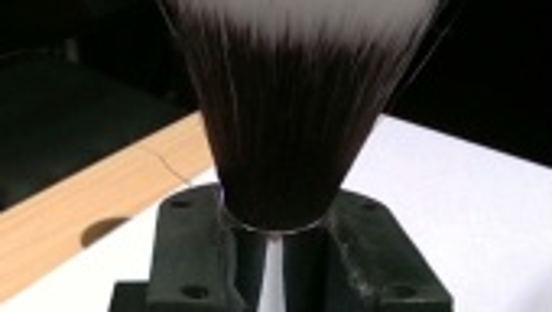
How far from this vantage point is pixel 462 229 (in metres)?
0.472

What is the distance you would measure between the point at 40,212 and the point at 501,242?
1.023ft

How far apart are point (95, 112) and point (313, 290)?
98.9 cm

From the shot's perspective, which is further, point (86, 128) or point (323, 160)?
point (86, 128)

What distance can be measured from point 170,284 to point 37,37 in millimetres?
816

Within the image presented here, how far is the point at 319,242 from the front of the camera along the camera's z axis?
3.77 inches

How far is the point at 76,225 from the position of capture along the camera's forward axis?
473 millimetres

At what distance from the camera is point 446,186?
518 mm

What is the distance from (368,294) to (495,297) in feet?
1.175

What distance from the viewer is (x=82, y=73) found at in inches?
45.87

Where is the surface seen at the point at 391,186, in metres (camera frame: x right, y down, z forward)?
(0.081, 0.023, 0.512)

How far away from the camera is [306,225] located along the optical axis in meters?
0.093

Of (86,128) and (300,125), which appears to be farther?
(86,128)

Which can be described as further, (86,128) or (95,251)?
(86,128)

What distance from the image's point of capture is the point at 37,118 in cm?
102.0

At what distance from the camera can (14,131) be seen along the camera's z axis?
984 millimetres

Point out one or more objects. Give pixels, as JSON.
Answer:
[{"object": "makeup brush", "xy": [297, 86]}]

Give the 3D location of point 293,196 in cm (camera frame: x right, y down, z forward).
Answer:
(0.2, 0.5, 9.0)
